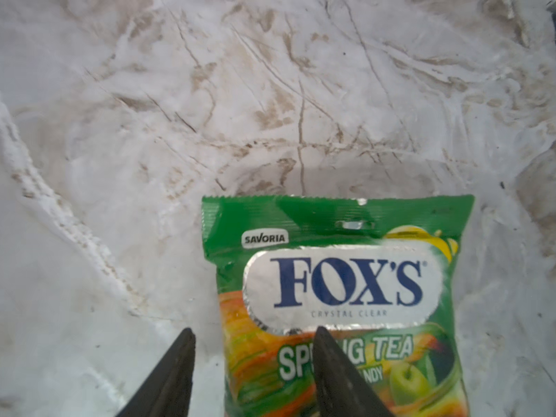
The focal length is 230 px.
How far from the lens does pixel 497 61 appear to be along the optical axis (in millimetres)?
195

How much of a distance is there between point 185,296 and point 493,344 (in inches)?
7.25

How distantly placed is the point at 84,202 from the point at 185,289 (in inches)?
2.76

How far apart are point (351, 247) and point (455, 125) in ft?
0.45

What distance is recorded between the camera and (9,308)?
3.95 inches

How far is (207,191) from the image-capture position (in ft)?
0.43

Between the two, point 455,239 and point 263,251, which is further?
point 455,239

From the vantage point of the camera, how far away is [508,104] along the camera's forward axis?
0.622 feet

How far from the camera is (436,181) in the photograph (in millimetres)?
165

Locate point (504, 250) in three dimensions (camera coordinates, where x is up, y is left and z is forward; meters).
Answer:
(-0.025, -0.146, 0.167)

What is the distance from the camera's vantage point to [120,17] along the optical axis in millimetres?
136

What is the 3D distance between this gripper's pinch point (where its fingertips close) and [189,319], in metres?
0.04

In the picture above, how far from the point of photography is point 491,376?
0.15 m

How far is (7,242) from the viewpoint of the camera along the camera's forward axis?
0.10 m

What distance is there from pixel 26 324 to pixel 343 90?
0.711 ft

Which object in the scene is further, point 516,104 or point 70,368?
point 516,104

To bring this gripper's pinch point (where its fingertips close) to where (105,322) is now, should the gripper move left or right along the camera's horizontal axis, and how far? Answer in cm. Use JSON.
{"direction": "left", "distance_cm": 7.6}

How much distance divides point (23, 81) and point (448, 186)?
26.6 cm

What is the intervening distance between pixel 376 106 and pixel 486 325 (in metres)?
0.14

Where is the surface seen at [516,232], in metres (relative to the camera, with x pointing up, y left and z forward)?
(-0.015, -0.157, 0.172)

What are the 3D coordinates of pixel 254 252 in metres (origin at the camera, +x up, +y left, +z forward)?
(-0.016, 0.010, 0.093)

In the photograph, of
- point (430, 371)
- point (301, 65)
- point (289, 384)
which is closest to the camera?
point (289, 384)

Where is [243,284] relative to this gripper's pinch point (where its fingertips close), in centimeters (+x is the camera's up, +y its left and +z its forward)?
(2.2, 0.3, -0.4)

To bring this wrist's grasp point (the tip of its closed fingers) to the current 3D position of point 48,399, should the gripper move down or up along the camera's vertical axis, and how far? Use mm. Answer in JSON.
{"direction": "down", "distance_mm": 34}

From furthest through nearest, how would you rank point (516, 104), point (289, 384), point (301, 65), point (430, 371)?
point (516, 104), point (301, 65), point (430, 371), point (289, 384)

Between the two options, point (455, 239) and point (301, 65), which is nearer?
point (455, 239)

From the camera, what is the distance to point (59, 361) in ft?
0.34
